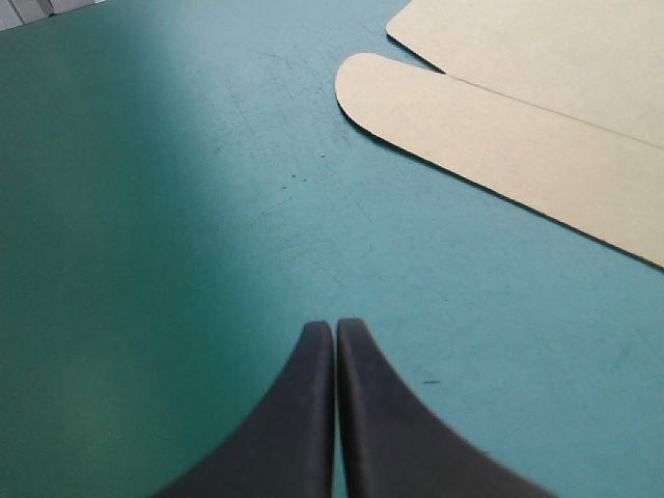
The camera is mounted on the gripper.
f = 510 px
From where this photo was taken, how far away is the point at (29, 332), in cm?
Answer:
Roughly 32.8 cm
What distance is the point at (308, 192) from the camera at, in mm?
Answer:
Roughly 378 mm
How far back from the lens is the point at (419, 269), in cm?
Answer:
Roughly 32.3 cm
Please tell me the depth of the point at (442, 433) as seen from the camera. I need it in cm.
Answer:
Roughly 7.3 cm
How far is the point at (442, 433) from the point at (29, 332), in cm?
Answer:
Roughly 32.9 cm
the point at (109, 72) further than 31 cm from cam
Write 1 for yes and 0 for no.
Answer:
1
